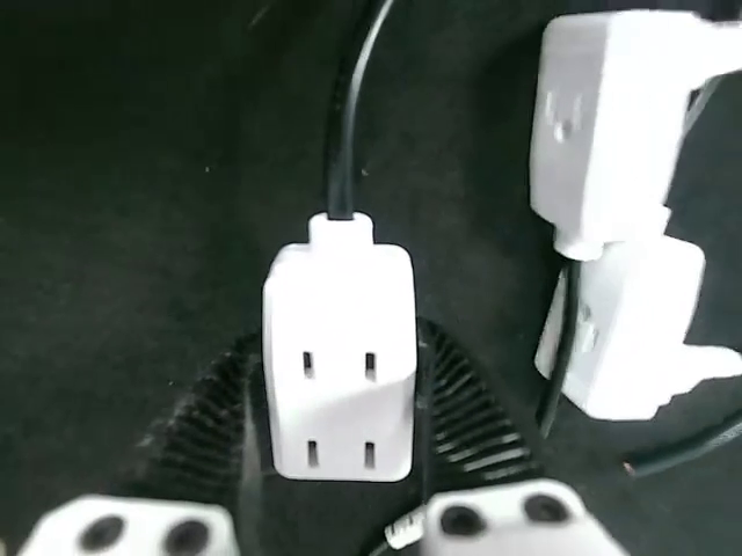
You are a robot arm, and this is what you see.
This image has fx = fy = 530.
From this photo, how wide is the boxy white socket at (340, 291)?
Around 1.2 inches
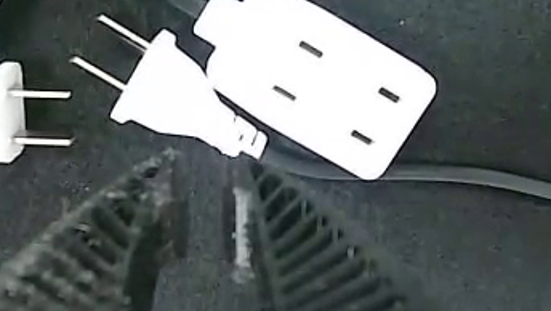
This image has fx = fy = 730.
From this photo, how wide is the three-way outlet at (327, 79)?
Around 1.2 inches
